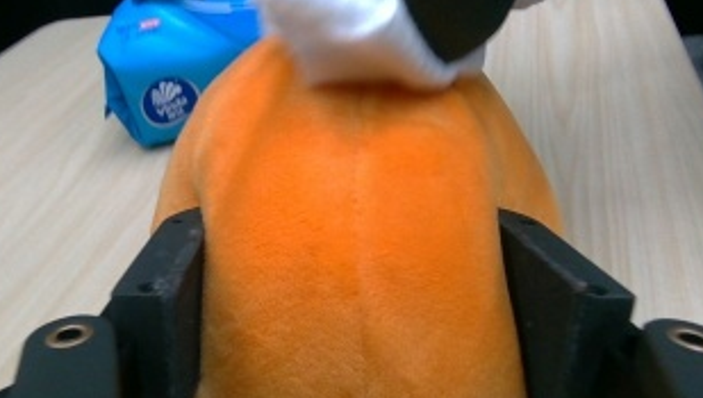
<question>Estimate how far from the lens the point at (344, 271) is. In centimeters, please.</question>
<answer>7.2 centimeters or so.</answer>
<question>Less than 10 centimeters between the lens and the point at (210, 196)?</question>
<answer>Yes.</answer>
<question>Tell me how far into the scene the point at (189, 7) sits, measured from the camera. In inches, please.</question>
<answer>Around 11.1 inches.</answer>
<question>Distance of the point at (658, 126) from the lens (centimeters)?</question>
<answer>The point at (658, 126) sits about 25.9 centimeters away.</answer>
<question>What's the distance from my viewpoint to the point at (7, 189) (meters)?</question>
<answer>Around 0.296 meters.</answer>
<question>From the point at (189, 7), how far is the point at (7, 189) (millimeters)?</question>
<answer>Best guess: 165 millimeters.</answer>
